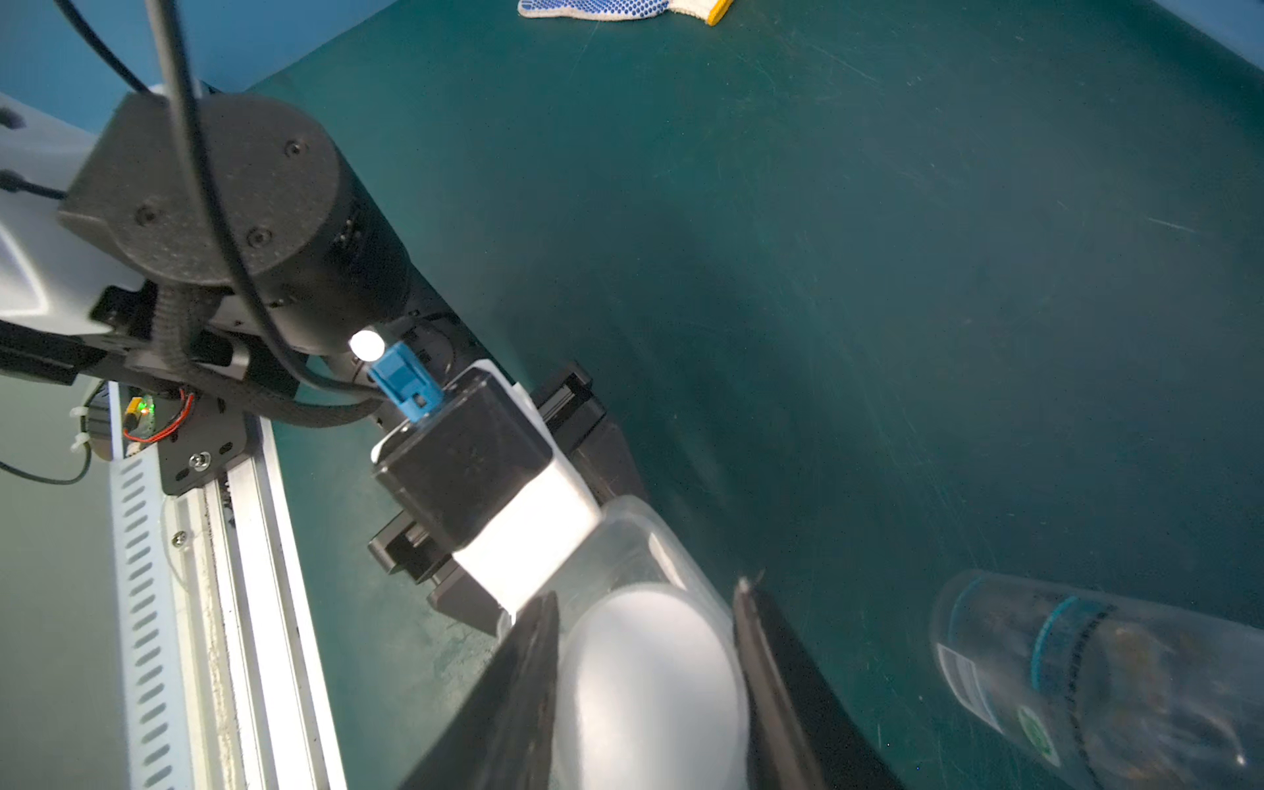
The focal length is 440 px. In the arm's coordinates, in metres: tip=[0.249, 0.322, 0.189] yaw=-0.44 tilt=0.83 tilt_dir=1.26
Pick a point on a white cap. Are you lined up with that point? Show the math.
White cap: at (650, 683)
Where the gripper would land, going straight down: (635, 622)
Offset right in the picture ≈ 0.005 m
Offset up in the picture ≈ -0.006 m
Picture right, in the arm's axes = (cos(yaw), sin(yaw)) = (cos(-0.44), sin(-0.44)) = (0.905, -0.426)
Picture up, in the arm's axes = (-sin(yaw), cos(yaw)) = (0.426, 0.905)
Move = offset right × picture right + offset up × picture up = 0.005 × (0.905, -0.426) + (-0.006) × (0.426, 0.905) = (0.002, -0.008) m
New position = tip + move = (0.249, 0.322) + (0.002, -0.008) = (0.251, 0.314) m
Length of the move = √(0.002² + (-0.008)²) = 0.008 m
Lined up (within 0.02 m)? 0.008 < 0.02, so yes
